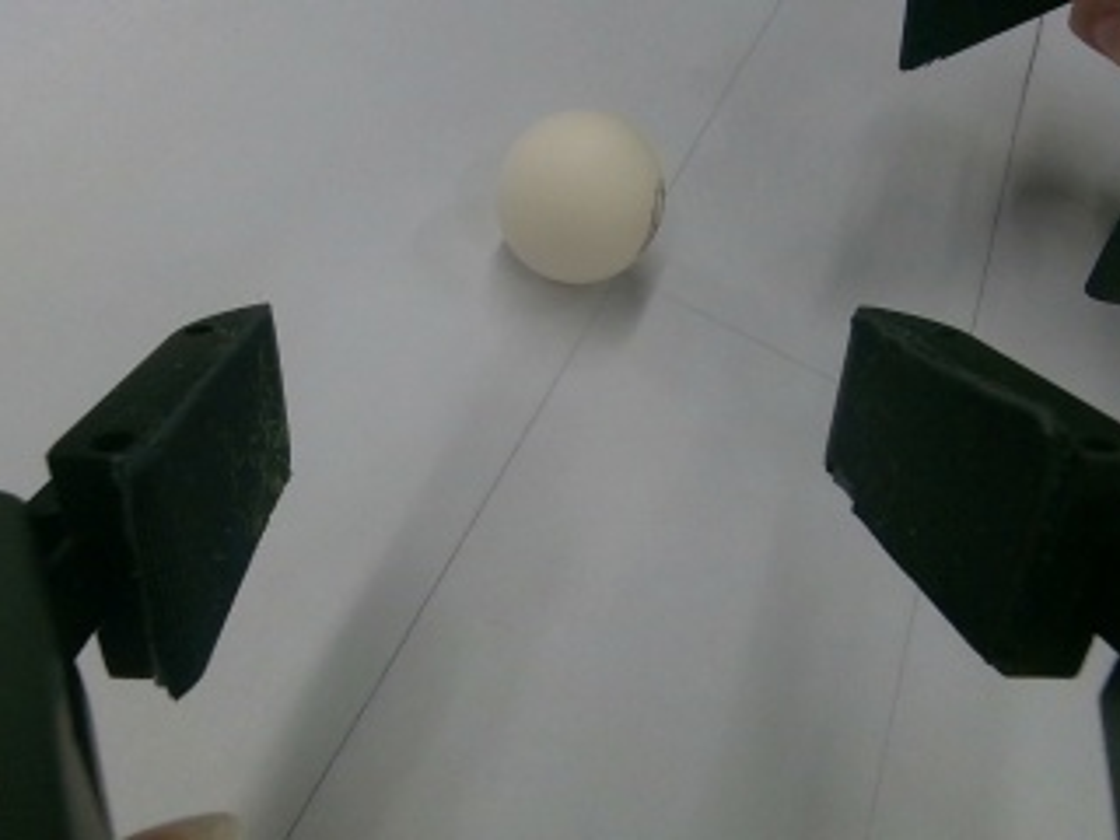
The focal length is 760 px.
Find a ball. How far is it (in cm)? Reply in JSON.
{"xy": [579, 197], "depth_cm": 16.6}
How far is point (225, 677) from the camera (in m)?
0.136
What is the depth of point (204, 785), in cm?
12.6
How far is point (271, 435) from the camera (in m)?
0.107
